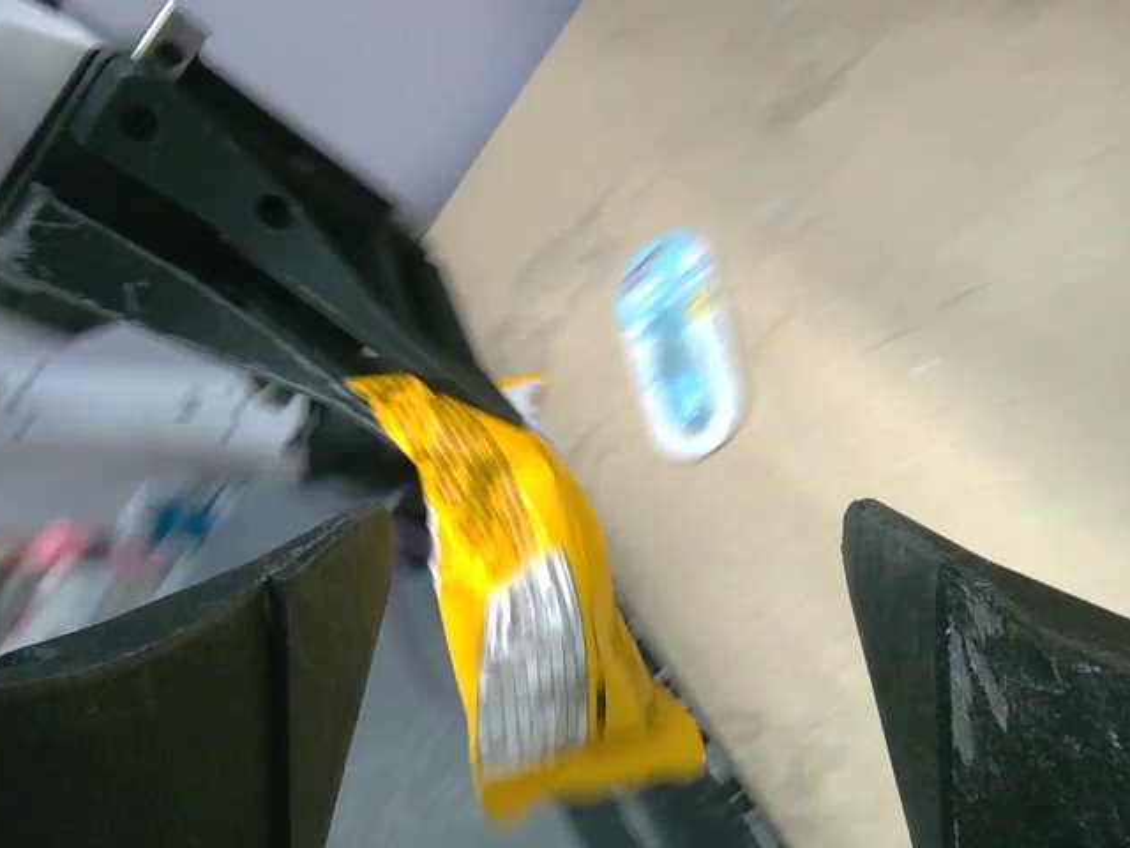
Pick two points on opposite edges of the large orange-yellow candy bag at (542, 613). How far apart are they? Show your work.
Physical size ~ 9.2 cm
Edges: (480, 412), (599, 797)
Apparent size = sqrt((599 - 480)**2 + (797 - 412)**2) = 403 px
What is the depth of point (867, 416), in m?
0.425
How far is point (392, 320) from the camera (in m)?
0.200
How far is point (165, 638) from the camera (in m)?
0.081
